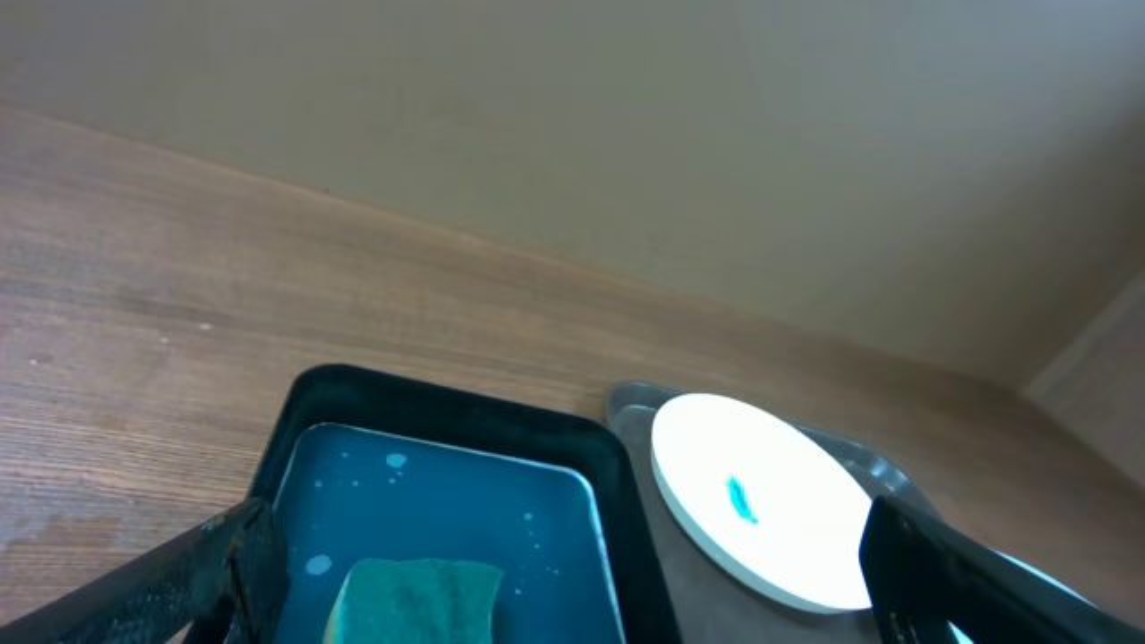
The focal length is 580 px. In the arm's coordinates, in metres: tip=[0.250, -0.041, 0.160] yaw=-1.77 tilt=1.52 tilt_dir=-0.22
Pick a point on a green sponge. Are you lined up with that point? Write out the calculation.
Green sponge: at (412, 601)
Where the gripper would land if it went straight down: below the image
Offset right in the image ~ -0.009 m
Offset up in the image ~ 0.078 m
Image right, in the arm's axes = (cos(yaw), sin(yaw)) = (cos(-1.77), sin(-1.77)) = (-0.198, -0.980)
Image up, in the arm's axes = (-sin(yaw), cos(yaw)) = (0.980, -0.198)
Move = offset right * image right + offset up * image up = -0.009 * (-0.198, -0.980) + 0.078 * (0.980, -0.198) = (0.078, -0.007) m
New position = tip + move = (0.250, -0.041) + (0.078, -0.007) = (0.328, -0.048) m
Distance to move = sqrt(0.078**2 + (-0.007)**2) = 0.078 m
Lined up (within 0.02 m)? 0.078 >= 0.02, so no
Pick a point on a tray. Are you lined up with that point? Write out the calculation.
Tray: at (725, 614)
Where the gripper would land if it went straight down: below the image
Offset right in the image ~ 0.161 m
Offset up in the image ~ 0.136 m
Image right, in the arm's axes = (cos(yaw), sin(yaw)) = (cos(-1.77), sin(-1.77)) = (-0.198, -0.980)
Image up, in the arm's axes = (-sin(yaw), cos(yaw)) = (0.980, -0.198)
Move = offset right * image right + offset up * image up = 0.161 * (-0.198, -0.980) + 0.136 * (0.980, -0.198) = (0.101, -0.185) m
New position = tip + move = (0.250, -0.041) + (0.101, -0.185) = (0.351, -0.226) m
Distance to move = sqrt(0.101**2 + (-0.185)**2) = 0.211 m
Lined up (within 0.02 m)? 0.211 >= 0.02, so no
